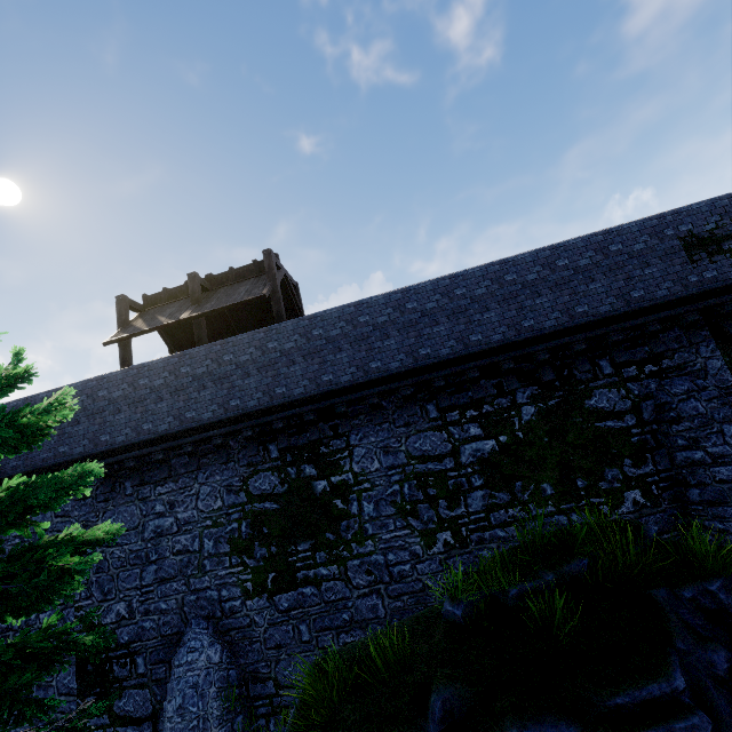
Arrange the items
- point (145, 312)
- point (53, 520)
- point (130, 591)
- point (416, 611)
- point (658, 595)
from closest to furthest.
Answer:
point (658, 595) → point (416, 611) → point (130, 591) → point (53, 520) → point (145, 312)

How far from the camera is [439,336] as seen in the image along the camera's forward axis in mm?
10742

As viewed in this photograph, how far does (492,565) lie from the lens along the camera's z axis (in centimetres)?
637

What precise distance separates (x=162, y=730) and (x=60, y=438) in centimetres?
888

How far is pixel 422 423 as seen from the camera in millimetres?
10773

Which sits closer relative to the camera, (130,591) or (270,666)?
(270,666)

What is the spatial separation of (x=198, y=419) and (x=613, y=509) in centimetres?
1200

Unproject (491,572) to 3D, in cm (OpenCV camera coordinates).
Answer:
(212, 349, 619)

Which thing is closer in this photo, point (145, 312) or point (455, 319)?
point (455, 319)

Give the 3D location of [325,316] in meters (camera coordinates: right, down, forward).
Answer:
(-1.27, -1.56, 11.46)

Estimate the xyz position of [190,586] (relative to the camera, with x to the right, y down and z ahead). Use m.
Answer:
(-5.19, 6.51, 10.82)

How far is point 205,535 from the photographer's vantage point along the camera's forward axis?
36.3 feet

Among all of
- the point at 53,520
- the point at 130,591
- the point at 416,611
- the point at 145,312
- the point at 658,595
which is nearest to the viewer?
the point at 658,595

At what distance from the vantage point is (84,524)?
1177 centimetres

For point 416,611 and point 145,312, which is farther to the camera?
point 145,312

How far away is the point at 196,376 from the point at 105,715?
989cm

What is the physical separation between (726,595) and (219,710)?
1121 centimetres

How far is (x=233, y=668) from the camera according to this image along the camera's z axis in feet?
33.0

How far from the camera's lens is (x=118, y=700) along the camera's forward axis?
10453mm

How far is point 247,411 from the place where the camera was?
1112 centimetres

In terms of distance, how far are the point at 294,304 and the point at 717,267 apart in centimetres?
1364

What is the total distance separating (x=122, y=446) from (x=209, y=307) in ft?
17.2

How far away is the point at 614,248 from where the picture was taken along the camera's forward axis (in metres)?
10.5
